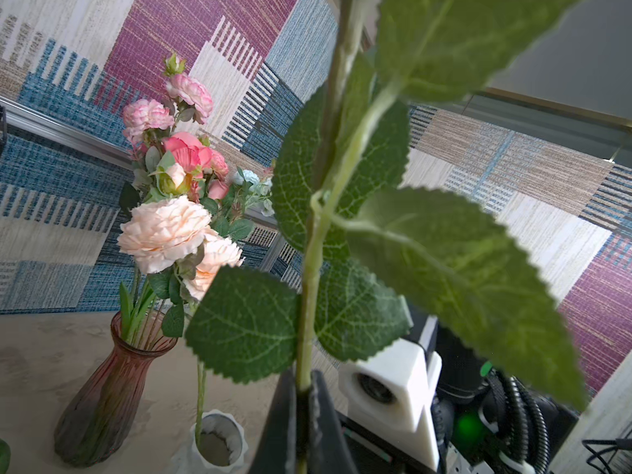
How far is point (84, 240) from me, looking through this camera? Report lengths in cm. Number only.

60.8

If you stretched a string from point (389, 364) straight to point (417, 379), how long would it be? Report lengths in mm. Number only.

13

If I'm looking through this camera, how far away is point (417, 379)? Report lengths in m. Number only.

0.121

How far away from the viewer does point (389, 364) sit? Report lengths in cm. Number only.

12.2

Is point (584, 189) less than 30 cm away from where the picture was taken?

no

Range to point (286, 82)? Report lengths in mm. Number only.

758

